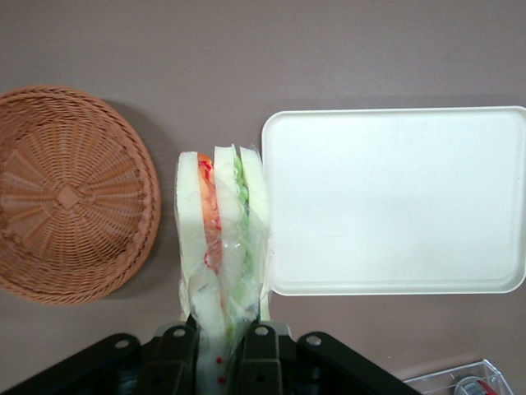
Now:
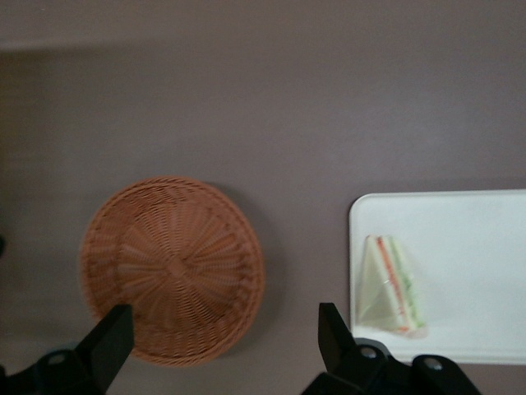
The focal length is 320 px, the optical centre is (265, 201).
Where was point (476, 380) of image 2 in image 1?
[392, 310]
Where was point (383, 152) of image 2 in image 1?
[299, 64]
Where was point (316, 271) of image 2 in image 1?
hidden
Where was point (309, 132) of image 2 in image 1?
[216, 41]
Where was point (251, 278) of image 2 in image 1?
[148, 205]
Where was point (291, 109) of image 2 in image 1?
[195, 13]
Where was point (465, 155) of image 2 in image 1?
[388, 68]
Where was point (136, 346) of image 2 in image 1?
[22, 285]
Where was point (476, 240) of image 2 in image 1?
[397, 163]
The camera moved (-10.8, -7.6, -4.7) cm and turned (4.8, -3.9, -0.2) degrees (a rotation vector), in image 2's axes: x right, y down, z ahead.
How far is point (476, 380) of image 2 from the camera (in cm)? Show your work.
In image 1: (392, 310)
Lens distortion: small
Corrected for the turn = (392, 310) rotated by (-4.8, 3.9, 0.2) degrees = (422, 345)
Parallax in x = 422 − 476 = -54 px
Pixels from centre = 422 − 265 = 157 px
Depth = (focal length × move right − pixels from centre × move ahead) ÷ parallax = (320 × (-10.8) − 157 × (-4.7)) ÷ (-54) = (-3456 − (-737.9)) ÷ (-54) = -2718.1 ÷ (-54) = 50.3 cm
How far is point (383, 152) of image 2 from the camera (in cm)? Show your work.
In image 1: (299, 64)
Lens distortion: small
Corrected for the turn = (299, 64) rotated by (-4.8, 3.9, 0.2) degrees = (320, 94)
Parallax in x = 320 − 383 = -63 px
Pixels from centre = 320 − 265 = 55 px
Depth = (focal length × move right − pixels from centre × move ahead) ÷ parallax = (320 × (-10.8) − 55 × (-4.7)) ÷ (-63) = (-3456 − (-258.5)) ÷ (-63) = -3197.5 ÷ (-63) = 50.8 cm
